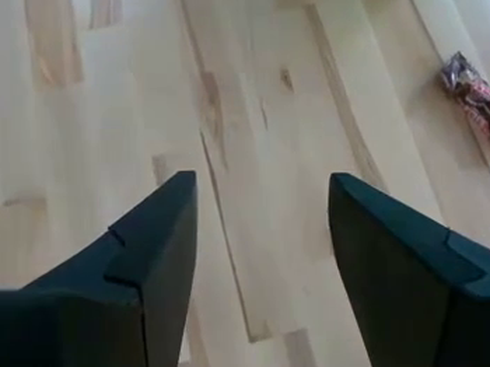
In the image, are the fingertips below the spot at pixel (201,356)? no
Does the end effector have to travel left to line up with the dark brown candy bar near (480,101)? no
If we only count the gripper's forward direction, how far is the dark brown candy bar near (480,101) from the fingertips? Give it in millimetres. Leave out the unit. 263
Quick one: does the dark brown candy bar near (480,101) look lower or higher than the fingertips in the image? higher
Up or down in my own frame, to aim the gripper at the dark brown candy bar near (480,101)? down
